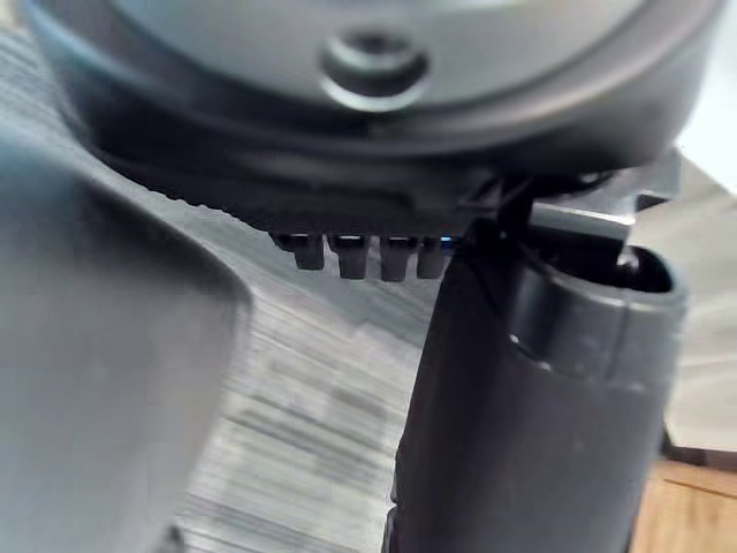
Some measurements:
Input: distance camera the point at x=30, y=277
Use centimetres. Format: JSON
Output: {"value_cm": 12.3}
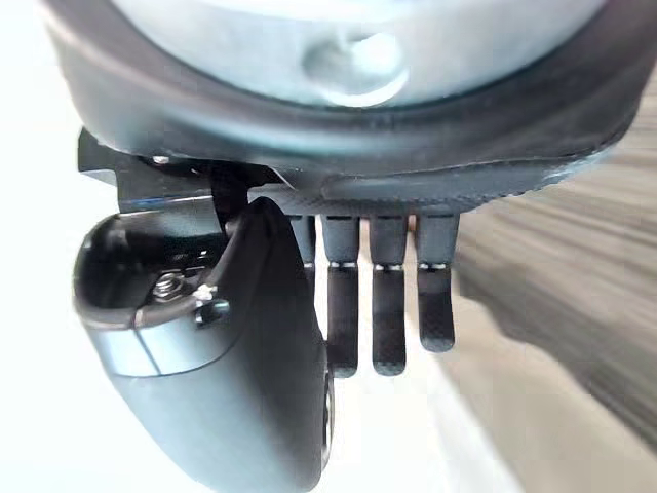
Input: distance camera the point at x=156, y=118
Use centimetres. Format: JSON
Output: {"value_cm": 4.9}
